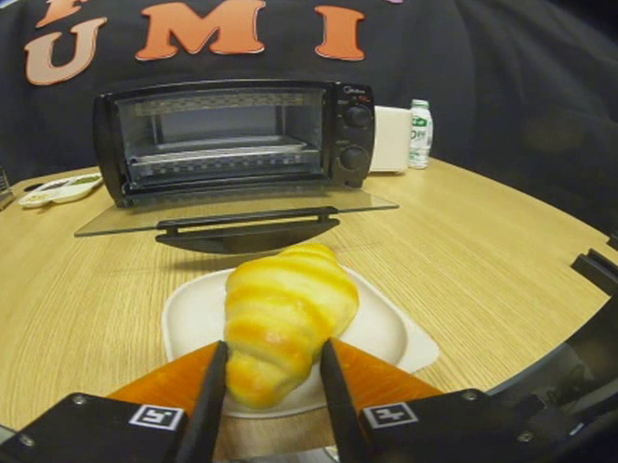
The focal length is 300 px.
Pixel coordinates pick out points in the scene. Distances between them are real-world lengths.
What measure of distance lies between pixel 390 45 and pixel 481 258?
99.0 cm

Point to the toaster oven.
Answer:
(231, 140)

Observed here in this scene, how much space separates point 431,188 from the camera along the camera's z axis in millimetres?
502

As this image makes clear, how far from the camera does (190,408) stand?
0.259ft

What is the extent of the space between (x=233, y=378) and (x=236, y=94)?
392mm

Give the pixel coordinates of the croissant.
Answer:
[285, 317]

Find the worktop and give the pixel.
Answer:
[44, 304]

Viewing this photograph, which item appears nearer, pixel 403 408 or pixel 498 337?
pixel 403 408

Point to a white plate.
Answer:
[193,304]

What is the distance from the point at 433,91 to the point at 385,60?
23.5 cm

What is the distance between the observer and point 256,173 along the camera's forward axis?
0.41 m

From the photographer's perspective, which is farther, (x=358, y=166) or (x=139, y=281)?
(x=358, y=166)

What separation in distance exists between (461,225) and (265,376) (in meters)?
0.33

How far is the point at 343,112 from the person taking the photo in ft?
1.27

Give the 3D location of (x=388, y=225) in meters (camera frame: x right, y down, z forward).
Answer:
(0.095, -0.008, 0.346)

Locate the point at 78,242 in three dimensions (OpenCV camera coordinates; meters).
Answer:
(-0.276, 0.015, 0.283)

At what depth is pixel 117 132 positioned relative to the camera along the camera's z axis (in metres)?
0.32

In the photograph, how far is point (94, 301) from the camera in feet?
0.63

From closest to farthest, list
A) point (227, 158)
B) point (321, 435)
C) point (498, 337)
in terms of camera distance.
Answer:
point (321, 435) < point (498, 337) < point (227, 158)

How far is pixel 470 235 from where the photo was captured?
0.33 meters

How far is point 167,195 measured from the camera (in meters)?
0.37
